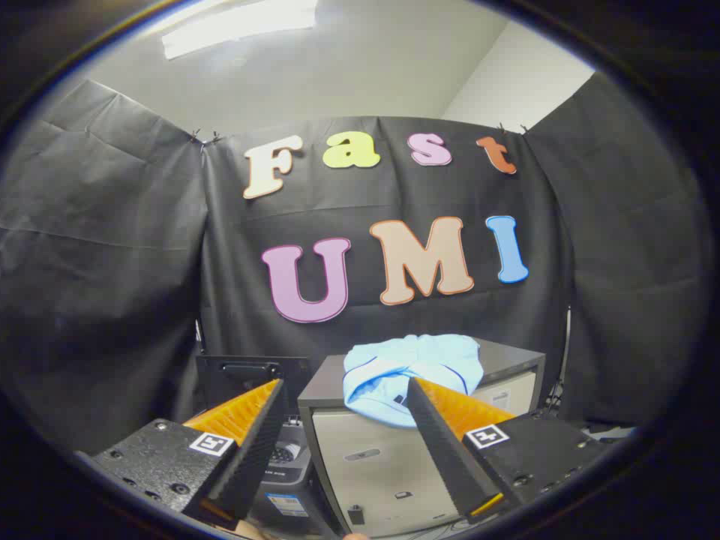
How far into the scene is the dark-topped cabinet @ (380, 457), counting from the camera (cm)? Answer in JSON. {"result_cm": 22}
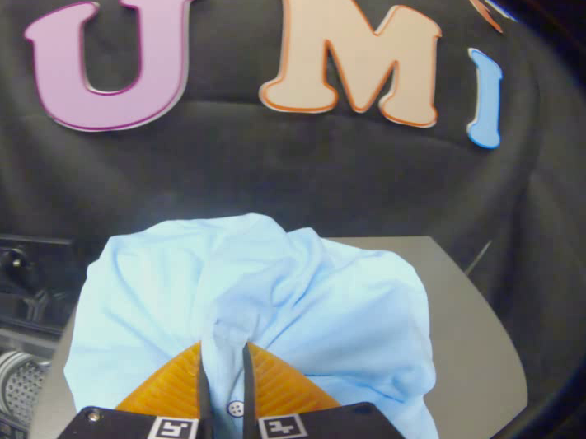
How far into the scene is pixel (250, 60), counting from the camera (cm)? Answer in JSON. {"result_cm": 31}
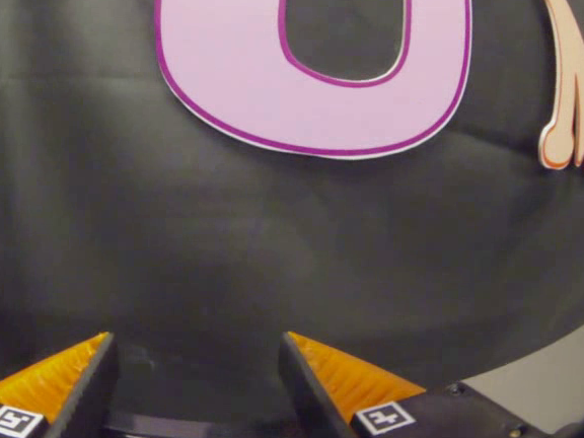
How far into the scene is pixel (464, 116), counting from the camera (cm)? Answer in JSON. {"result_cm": 27}
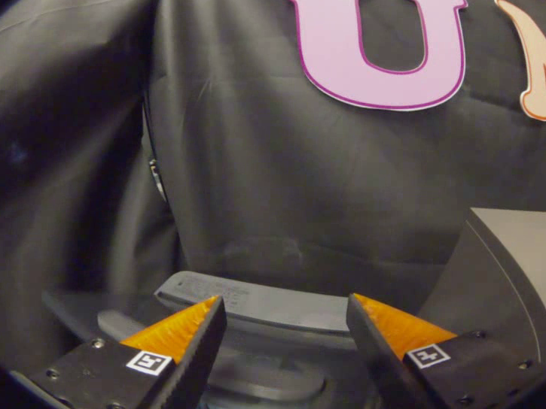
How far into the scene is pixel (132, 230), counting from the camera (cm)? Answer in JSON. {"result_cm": 36}
